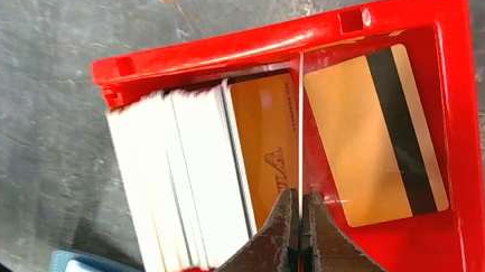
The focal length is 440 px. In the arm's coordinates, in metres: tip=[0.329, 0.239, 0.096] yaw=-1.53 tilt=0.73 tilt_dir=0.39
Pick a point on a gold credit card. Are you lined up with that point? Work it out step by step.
Gold credit card: at (364, 99)
Where the gripper would land, going straight down: (337, 161)
Offset right in the picture ≈ 0.012 m
Offset up in the picture ≈ 0.030 m
Picture right, in the arm's axes = (cos(yaw), sin(yaw)) = (cos(-1.53), sin(-1.53)) = (0.041, -0.999)
Picture up, in the arm's axes = (-sin(yaw), cos(yaw)) = (0.999, 0.041)
Move = offset right × picture right + offset up × picture up = 0.012 × (0.041, -0.999) + 0.030 × (0.999, 0.041) = (0.030, -0.011) m
Goal = tip + move = (0.329, 0.239) + (0.030, -0.011) = (0.359, 0.228) m
Distance to move = √(0.030² + (-0.011)²) = 0.032 m
Lined up (within 0.02 m)? 0.032 ≥ 0.02, so no
